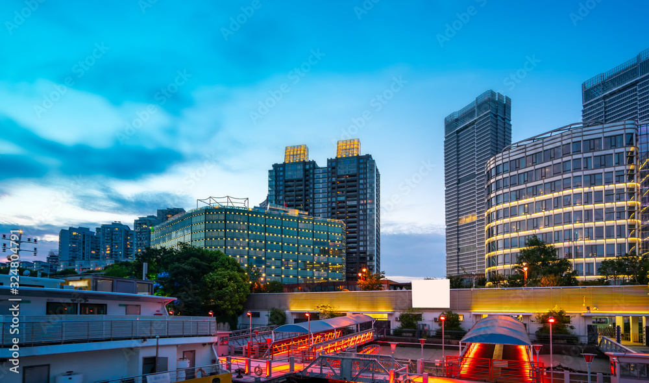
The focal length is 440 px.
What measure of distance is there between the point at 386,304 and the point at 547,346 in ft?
62.7

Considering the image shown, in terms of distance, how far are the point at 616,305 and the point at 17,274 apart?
50015mm

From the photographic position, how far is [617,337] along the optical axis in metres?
39.9

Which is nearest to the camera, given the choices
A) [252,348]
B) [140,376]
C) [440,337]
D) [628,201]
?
[140,376]

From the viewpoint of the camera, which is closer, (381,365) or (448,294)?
(381,365)

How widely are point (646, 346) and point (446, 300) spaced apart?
18803mm

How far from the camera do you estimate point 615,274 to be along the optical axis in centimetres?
6819

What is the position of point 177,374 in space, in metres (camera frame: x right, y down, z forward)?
(-7.93, 9.89, 24.00)

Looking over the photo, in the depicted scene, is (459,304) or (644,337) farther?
(459,304)

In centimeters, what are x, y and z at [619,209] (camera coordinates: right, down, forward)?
(5293, 320, 7981)

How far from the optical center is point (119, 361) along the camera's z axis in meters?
22.7

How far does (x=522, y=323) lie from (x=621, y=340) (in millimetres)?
9067

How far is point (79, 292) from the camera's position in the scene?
22609 mm

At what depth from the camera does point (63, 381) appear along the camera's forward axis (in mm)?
19406

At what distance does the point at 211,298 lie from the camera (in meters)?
63.3

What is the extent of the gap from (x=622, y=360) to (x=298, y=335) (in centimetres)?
2559

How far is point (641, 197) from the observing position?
251ft

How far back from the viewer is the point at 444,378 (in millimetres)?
31266

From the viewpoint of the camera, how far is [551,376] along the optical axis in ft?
90.7

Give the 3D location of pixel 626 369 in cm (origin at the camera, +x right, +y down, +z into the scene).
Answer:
(1740, 1023, 2562)

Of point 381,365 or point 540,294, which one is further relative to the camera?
point 540,294

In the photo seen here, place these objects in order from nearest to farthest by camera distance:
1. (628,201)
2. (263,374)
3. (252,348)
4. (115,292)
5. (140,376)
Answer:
(140,376)
(115,292)
(263,374)
(252,348)
(628,201)

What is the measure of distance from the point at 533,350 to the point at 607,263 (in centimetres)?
3822
